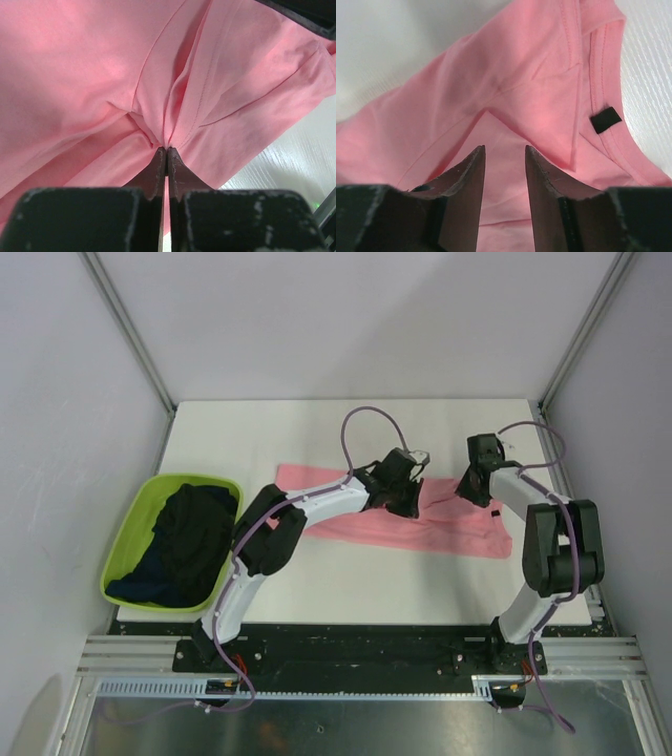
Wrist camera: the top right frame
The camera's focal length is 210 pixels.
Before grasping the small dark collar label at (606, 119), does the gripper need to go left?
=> no
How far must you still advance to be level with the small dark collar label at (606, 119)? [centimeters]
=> 2.9 cm
